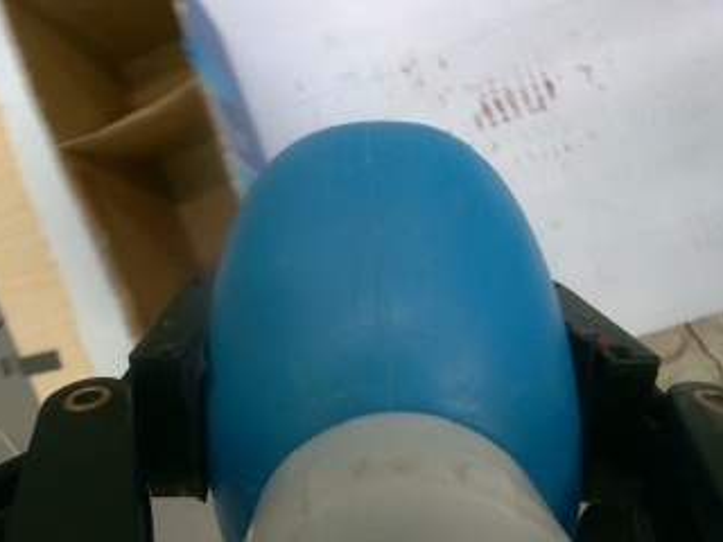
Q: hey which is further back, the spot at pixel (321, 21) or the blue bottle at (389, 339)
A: the spot at pixel (321, 21)
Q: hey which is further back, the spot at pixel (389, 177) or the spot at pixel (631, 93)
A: the spot at pixel (631, 93)
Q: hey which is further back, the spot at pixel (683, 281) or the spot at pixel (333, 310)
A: the spot at pixel (683, 281)
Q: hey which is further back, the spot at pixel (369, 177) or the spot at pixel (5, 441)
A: the spot at pixel (5, 441)
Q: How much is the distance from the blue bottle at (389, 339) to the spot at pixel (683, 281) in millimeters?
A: 496 mm
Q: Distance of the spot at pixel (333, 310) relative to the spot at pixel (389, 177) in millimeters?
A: 27 mm
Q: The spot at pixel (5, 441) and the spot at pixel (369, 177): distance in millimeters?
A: 1558 mm
